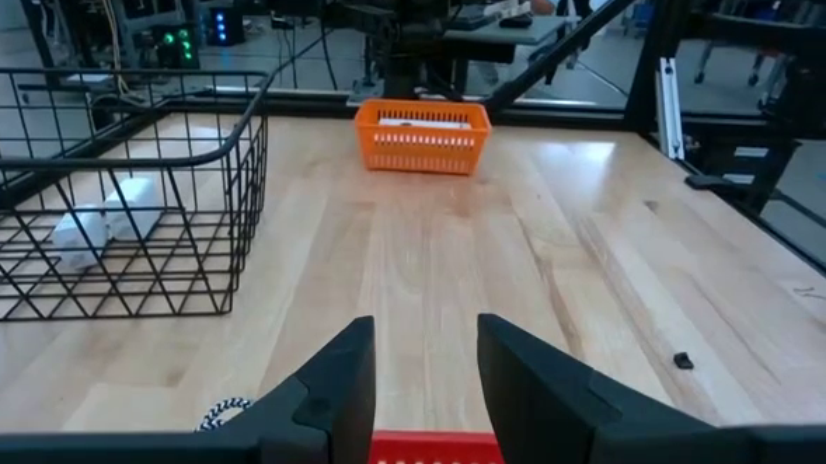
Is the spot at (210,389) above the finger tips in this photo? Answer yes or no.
No
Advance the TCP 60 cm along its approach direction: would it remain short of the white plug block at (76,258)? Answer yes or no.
No
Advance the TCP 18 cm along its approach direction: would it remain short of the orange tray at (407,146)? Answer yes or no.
Yes
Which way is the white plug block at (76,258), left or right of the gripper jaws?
Left
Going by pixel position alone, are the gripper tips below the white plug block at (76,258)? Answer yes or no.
Yes
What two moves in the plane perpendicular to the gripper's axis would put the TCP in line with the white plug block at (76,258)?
Left 25.2 cm; down 7.2 cm
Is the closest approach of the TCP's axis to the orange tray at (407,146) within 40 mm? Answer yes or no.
Yes
